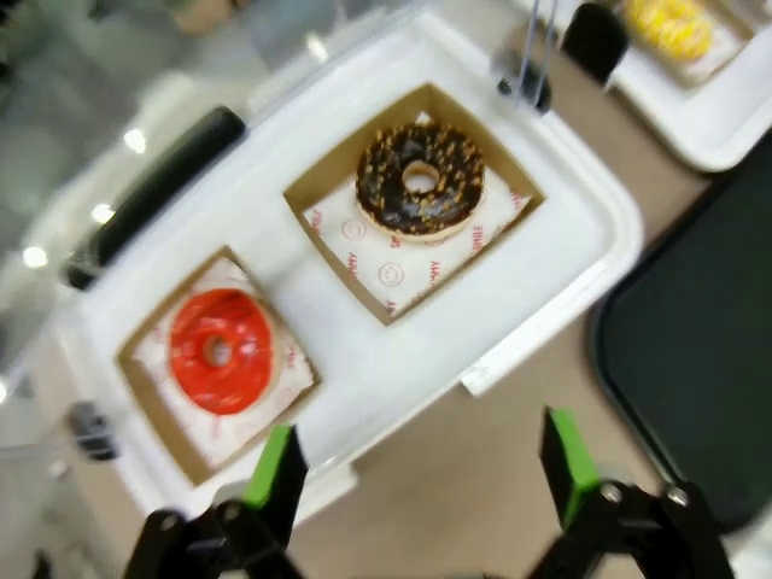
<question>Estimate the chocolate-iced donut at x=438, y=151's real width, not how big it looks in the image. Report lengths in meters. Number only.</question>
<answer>0.088</answer>
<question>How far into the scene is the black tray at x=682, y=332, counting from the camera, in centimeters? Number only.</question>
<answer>28.3</answer>
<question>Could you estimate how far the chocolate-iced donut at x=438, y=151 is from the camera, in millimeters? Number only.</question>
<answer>294</answer>
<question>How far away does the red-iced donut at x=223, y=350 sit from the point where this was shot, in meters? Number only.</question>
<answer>0.304</answer>
